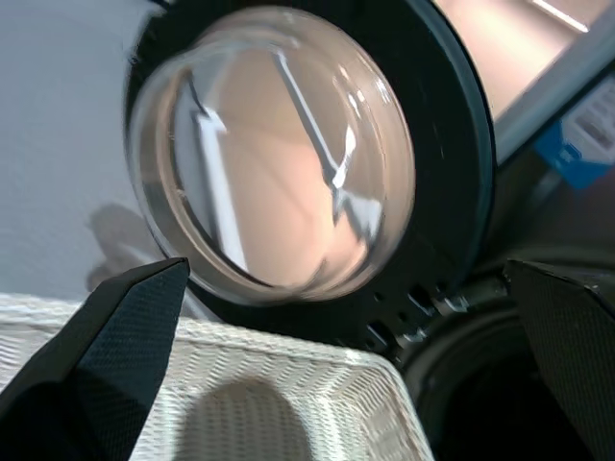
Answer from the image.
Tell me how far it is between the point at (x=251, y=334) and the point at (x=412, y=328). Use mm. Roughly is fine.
Just about 173 mm.
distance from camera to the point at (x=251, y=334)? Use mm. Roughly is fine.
Its depth is about 271 mm.
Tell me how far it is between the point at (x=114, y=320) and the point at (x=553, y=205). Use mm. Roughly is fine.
roughly 351 mm
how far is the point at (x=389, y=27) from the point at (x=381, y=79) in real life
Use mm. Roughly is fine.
About 37 mm.
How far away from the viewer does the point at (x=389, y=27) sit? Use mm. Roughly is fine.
278 mm, roughly.
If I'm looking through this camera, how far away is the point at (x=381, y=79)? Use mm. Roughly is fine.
That's 296 mm.
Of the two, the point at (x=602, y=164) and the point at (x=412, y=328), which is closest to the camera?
Should be the point at (x=602, y=164).
